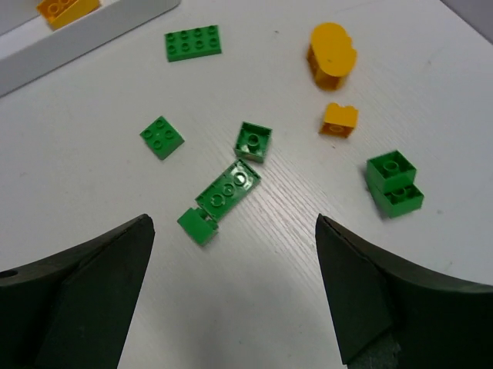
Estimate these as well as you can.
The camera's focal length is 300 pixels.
### If a scanner read this picture from top to bottom, which of the small green brick seen at (199, 227) or the upturned green square seen at (253, 141) would get scanned first?
the upturned green square

### Turn the image upside down: which of the upturned green square seen at (253, 141) or the small green brick seen at (199, 227) would now appear lower?
the upturned green square

